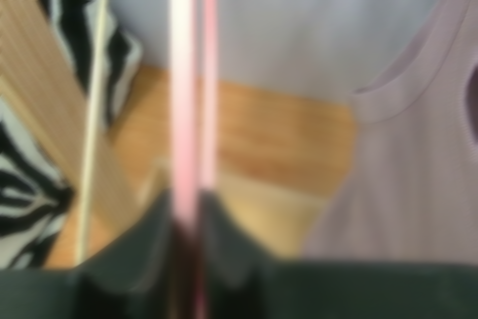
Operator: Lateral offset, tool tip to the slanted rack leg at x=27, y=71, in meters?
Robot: 0.091m to the left
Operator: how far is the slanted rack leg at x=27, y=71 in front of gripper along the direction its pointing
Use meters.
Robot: 0.099m
